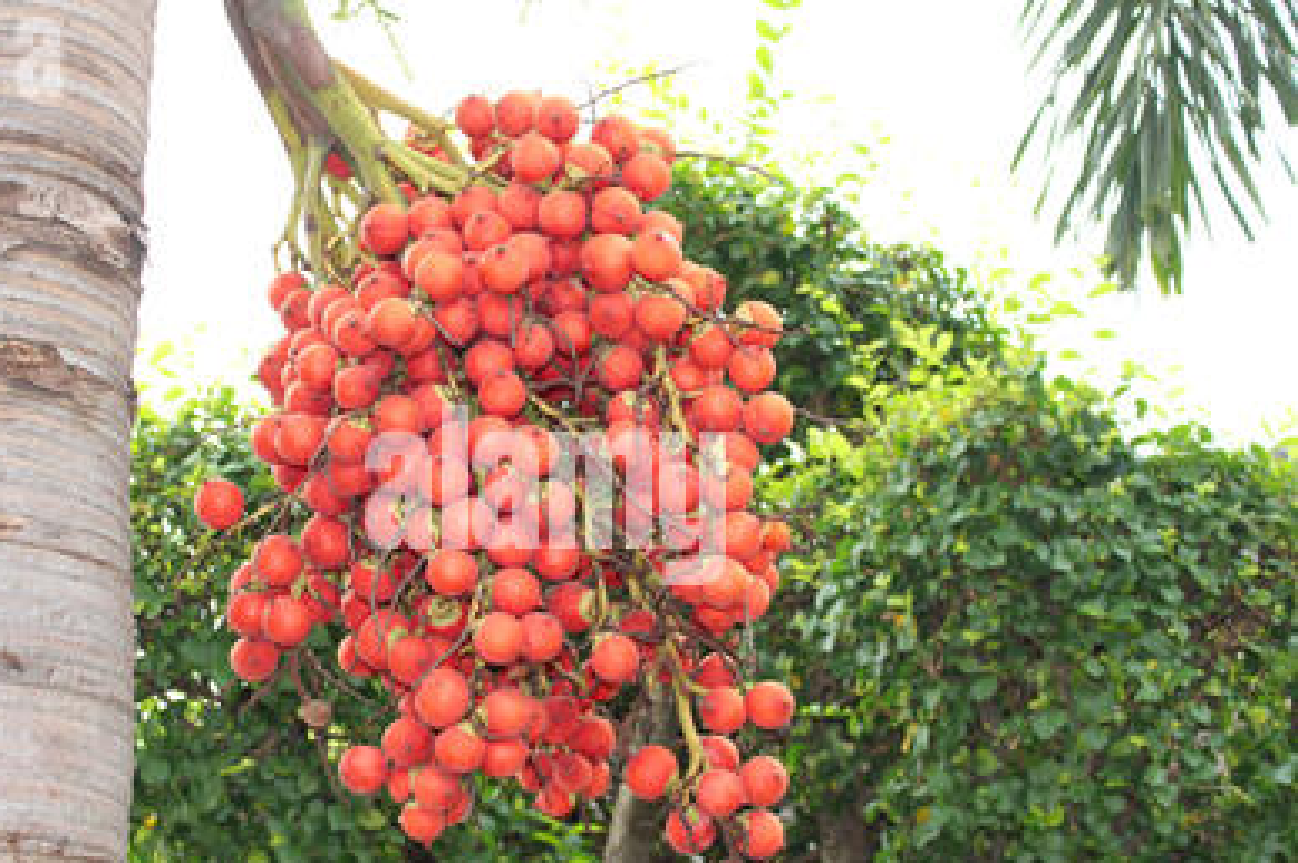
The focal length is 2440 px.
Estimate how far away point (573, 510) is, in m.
1.50
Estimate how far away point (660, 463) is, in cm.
150.6
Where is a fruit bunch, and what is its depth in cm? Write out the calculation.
Pixel: (526, 490)
Edges: (480, 102), (567, 811)
Apparent span = sqrt((567 - 480)**2 + (811 - 102)**2) = 714 px
Real span ~ 45.0 cm
Depth = focal length * real span / apparent span = 2440 * 45.0 / 714 = 153.8 cm
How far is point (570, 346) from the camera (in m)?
1.53
